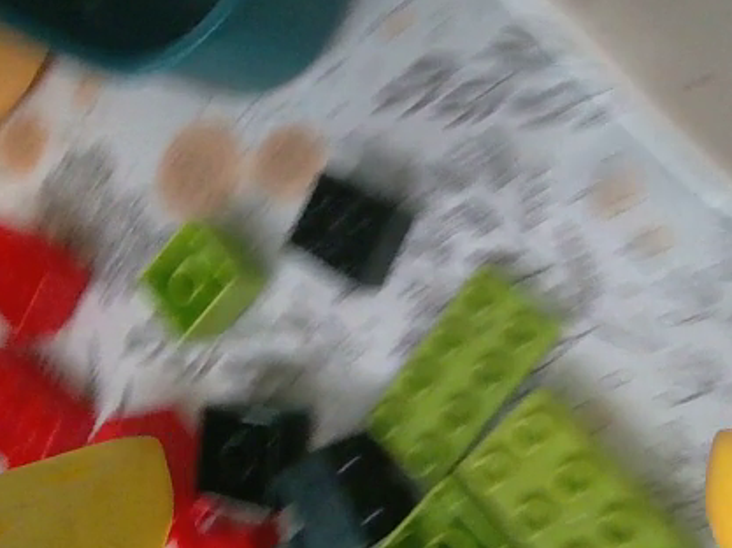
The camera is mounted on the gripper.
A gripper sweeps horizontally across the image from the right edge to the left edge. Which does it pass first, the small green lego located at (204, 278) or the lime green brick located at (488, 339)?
the lime green brick
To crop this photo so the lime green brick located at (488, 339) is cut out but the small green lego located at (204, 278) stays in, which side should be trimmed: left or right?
right
